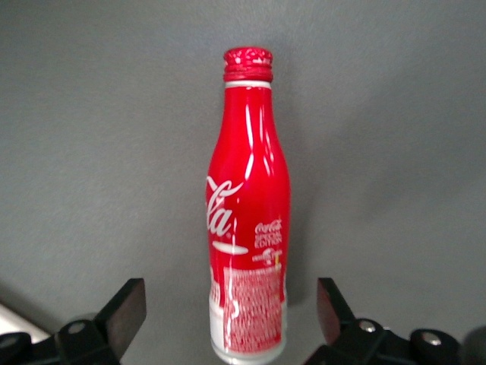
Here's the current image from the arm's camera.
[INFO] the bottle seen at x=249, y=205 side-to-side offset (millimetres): 11 to the right
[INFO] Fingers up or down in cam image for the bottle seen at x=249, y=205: up
